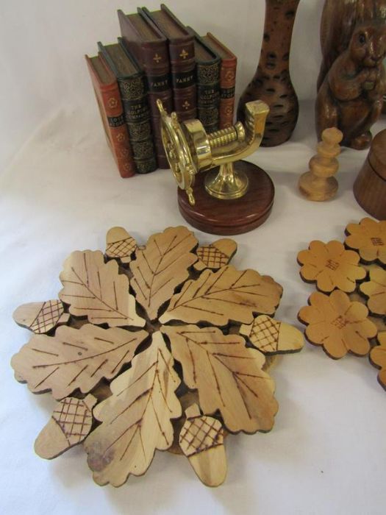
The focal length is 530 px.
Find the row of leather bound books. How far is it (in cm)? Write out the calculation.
Position in the image: (156, 78)
Opposite edges: (112, 151), (195, 32)
Size in the image = sqrt((195 - 112)^2 + (151 - 32)^2) = 145 px
Physical size: about 16.0 cm
Distance from the camera = focal length * physical size / size in the image = 530 * 16.0 / 145 = 58.5 cm
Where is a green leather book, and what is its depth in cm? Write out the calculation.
Position in the image: (133, 102)
Opposite edges: (118, 37), (149, 171)
Size in the image = sqrt((149 - 118)^2 + (171 - 37)^2) = 138 px
Physical size: about 15.2 cm
Distance from the camera = focal length * physical size / size in the image = 530 * 15.2 / 138 = 58.4 cm
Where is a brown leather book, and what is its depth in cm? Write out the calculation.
Position in the image: (151, 66)
Opposite edges: (138, 10), (168, 168)
Size in the image = sqrt((168 - 138)^2 + (168 - 10)^2) = 161 px
Physical size: about 16.9 cm
Distance from the camera = focal length * physical size / size in the image = 530 * 16.9 / 161 = 55.6 cm
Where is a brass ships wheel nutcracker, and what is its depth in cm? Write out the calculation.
Position in the image: (226, 175)
Opposite edges: (159, 100), (242, 231)
Size in the image = sqrt((242 - 159)^2 + (231 - 100)^2) = 155 px
Physical size: about 16.4 cm
Distance from the camera = focal length * physical size / size in the image = 530 * 16.4 / 155 = 56.1 cm
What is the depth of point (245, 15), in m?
0.650
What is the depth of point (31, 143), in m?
0.704
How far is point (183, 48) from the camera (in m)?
0.549
